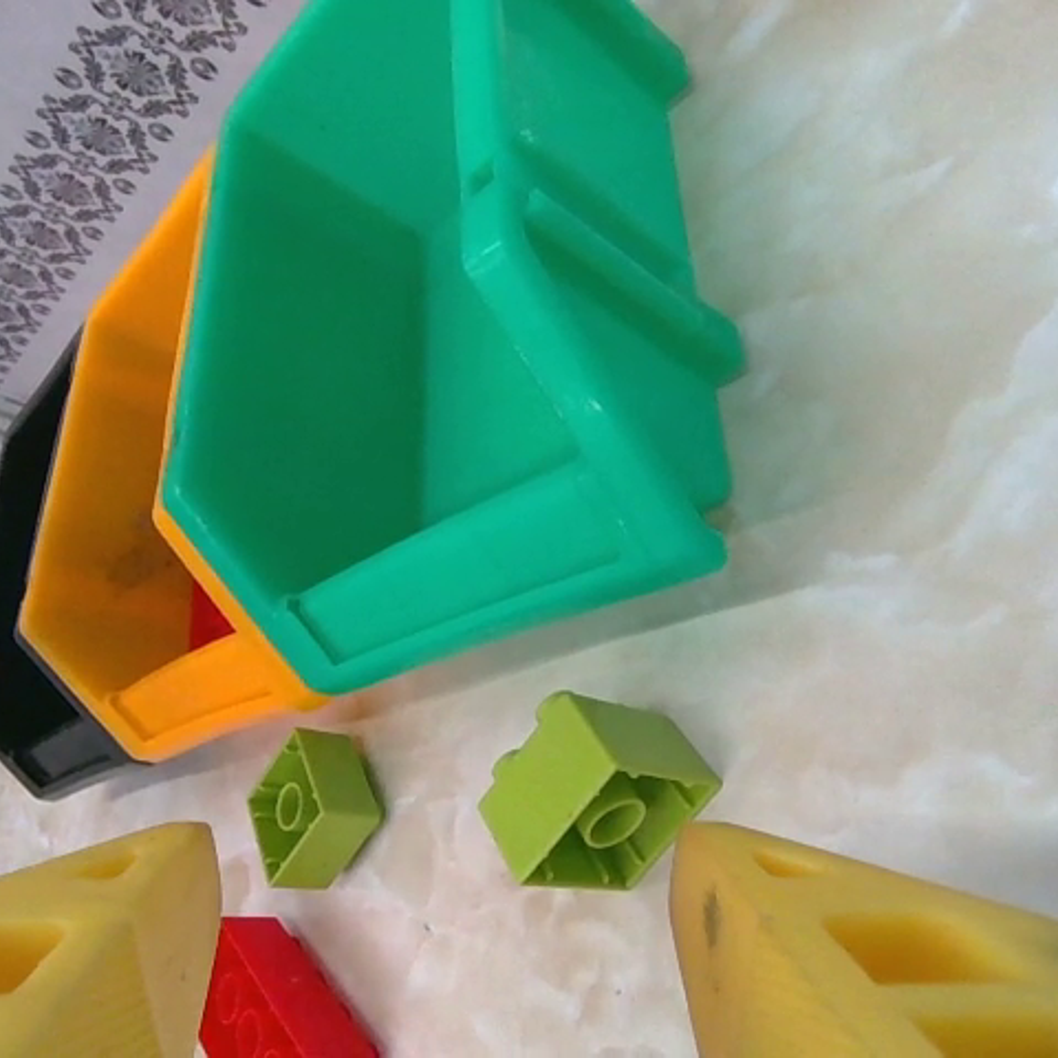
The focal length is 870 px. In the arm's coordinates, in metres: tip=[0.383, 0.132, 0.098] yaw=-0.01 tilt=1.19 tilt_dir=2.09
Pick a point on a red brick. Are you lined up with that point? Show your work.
Red brick: pixel (276, 992)
Where the gripper would land if lowered straight down: (858, 903)
Offset right in the picture ≈ -0.151 m
Offset up in the picture ≈ -0.013 m
Picture right, in the arm's axes = (cos(yaw), sin(yaw)) = (cos(-0.01), sin(-0.01)) = (1.000, -0.010)
Picture up, in the arm's axes = (-sin(yaw), cos(yaw)) = (0.010, 1.000)
Move = offset right × picture right + offset up × picture up = -0.151 × (1.000, -0.010) + (-0.013) × (0.010, 1.000) = (-0.151, -0.011) m
Goal = tip + move = (0.383, 0.132) + (-0.151, -0.011) = (0.232, 0.121) m
Distance to move = √((-0.151)² + (-0.011)²) = 0.151 m
Lined up (within 0.02 m)? 0.151 ≥ 0.02, so no
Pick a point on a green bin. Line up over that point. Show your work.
Green bin: pixel (441, 331)
Where the gripper would land if lowered straight down: (858, 903)
Offset right in the picture ≈ -0.092 m
Offset up in the picture ≈ 0.177 m
Picture right, in the arm's axes = (cos(yaw), sin(yaw)) = (cos(-0.01), sin(-0.01)) = (1.000, -0.010)
Picture up, in the arm's axes = (-sin(yaw), cos(yaw)) = (0.010, 1.000)
Move = offset right × picture right + offset up × picture up = -0.092 × (1.000, -0.010) + 0.177 × (0.010, 1.000) = (-0.090, 0.178) m
Goal = tip + move = (0.383, 0.132) + (-0.090, 0.178) = (0.293, 0.310) m
Distance to move = √((-0.090)² + 0.178²) = 0.199 m
Lined up before moving (within 0.02 m)? 0.199 ≥ 0.02, so no
